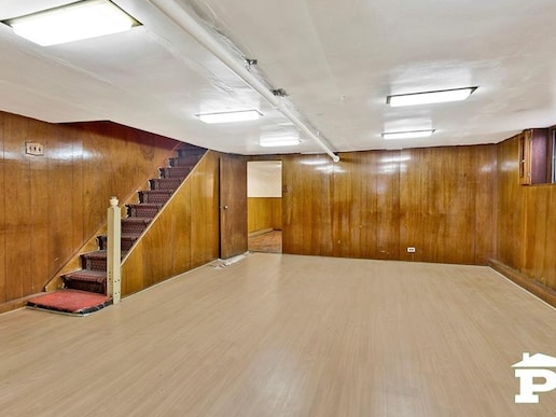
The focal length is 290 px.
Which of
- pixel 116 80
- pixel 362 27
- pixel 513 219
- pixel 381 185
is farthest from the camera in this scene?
pixel 381 185

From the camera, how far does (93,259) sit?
431cm

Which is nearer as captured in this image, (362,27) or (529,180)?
(362,27)

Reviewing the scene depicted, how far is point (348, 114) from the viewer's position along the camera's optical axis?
10.9 feet

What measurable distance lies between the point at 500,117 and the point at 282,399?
3.86m

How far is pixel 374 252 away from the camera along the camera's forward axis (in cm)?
609

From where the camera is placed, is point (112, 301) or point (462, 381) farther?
point (112, 301)

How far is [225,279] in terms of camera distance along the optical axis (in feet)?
15.8

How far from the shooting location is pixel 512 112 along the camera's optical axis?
312 cm

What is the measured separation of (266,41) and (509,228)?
5068 mm

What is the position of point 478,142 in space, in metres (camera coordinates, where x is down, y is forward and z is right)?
(-1.21, 5.07, 3.72)

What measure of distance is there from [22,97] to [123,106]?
829 millimetres

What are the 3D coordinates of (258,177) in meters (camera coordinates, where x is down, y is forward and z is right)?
(-1.09, 10.17, -0.65)

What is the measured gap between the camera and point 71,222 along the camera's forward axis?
4.24 m

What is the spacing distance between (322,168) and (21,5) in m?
5.46

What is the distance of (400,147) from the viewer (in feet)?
18.4

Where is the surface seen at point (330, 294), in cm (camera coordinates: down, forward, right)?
(117, 395, 73)

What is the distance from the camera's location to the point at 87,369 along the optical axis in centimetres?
239

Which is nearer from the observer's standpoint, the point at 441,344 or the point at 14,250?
the point at 441,344

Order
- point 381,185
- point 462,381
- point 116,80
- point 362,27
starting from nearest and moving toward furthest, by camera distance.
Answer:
point 362,27, point 462,381, point 116,80, point 381,185

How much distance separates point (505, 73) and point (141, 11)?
2494mm

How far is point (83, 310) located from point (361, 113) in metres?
3.80

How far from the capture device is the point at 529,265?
3.94m
